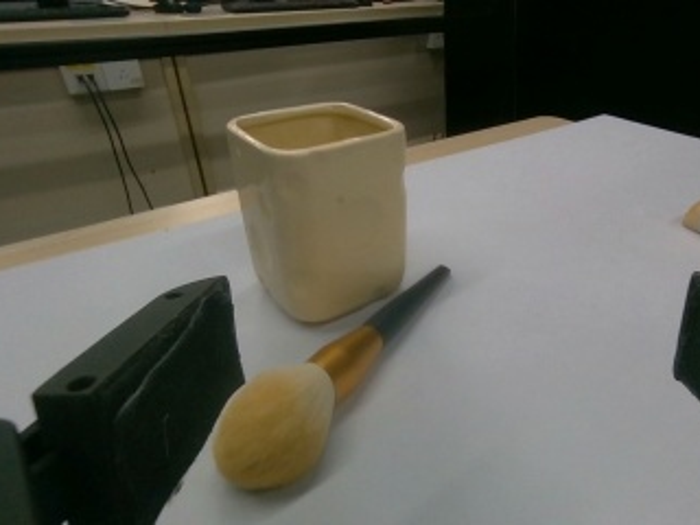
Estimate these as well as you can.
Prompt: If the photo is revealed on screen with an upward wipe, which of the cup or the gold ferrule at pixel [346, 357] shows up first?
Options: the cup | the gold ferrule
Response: the gold ferrule

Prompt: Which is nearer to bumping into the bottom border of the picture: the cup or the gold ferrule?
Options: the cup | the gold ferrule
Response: the gold ferrule

